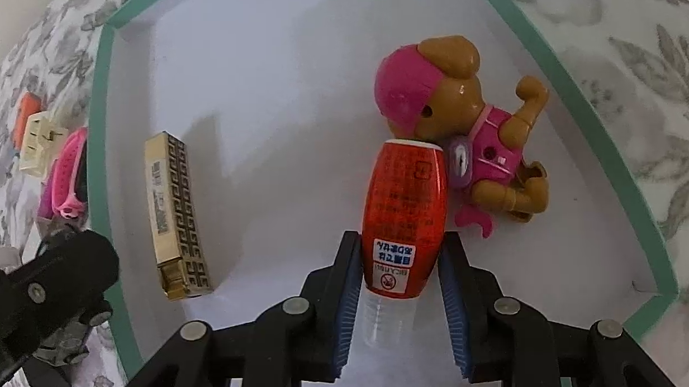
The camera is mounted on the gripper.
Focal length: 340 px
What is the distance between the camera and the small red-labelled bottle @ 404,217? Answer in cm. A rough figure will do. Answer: Approx. 11 centimeters
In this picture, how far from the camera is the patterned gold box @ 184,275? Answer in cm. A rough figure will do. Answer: Approx. 12 centimeters
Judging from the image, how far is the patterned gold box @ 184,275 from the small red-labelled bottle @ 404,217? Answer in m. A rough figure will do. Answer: Approx. 0.10 meters
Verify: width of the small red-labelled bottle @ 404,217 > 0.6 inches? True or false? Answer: True
